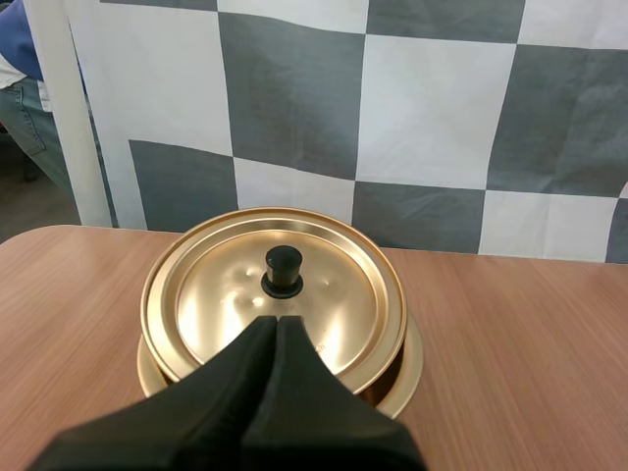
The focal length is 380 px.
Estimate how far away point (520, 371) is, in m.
0.303
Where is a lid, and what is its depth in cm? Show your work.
Position in the image: (249, 264)
Endpoints: (144, 288), (405, 306)
Apparent size = √((405 − 144)² + (306 − 288)²) = 262 px
Actual size ≈ 16.9 cm
Distance from the camera = focal length × actual size ÷ apparent size = 380 × 16.9 ÷ 262 = 24.5 cm
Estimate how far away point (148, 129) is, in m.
0.483
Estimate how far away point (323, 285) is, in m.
0.260
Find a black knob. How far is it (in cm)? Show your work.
Position in the image: (282, 282)
Endpoints: (282, 245), (282, 298)
Apparent size = 298 − 245 = 53 px
Actual size ≈ 3.4 cm
Distance from the camera = focal length × actual size ÷ apparent size = 380 × 3.4 ÷ 53 = 24.4 cm
